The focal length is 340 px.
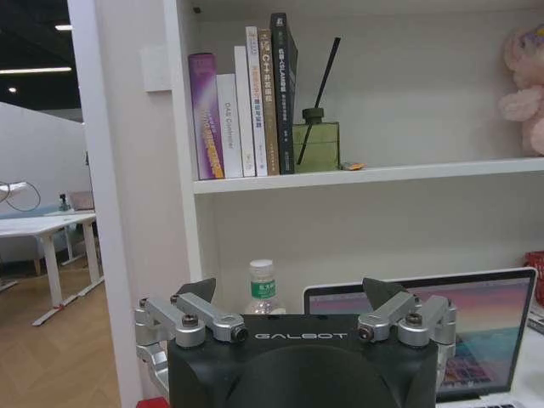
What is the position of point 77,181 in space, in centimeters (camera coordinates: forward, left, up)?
(523.3, 307.6, 41.8)

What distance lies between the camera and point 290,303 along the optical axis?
0.783m

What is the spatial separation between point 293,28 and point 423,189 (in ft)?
1.505

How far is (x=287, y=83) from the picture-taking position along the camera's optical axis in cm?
54.4

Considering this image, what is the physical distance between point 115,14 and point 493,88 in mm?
839

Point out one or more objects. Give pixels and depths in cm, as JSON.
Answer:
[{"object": "laptop screen", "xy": [484, 326], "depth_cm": 43.7}]

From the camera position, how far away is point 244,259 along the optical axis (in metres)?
0.765

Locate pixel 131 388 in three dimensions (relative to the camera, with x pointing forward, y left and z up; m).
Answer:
(0.782, 0.335, -0.427)

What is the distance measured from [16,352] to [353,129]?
8.542ft

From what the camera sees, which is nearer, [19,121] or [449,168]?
[449,168]

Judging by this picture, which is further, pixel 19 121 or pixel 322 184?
pixel 19 121

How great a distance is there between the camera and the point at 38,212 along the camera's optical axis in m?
3.902

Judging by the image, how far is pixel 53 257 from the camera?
2.733 metres

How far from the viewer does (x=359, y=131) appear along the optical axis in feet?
2.442

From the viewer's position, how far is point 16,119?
4270 millimetres

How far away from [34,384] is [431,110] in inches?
91.32

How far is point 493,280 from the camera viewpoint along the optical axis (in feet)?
1.367

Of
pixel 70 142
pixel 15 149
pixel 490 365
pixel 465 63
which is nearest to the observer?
pixel 490 365
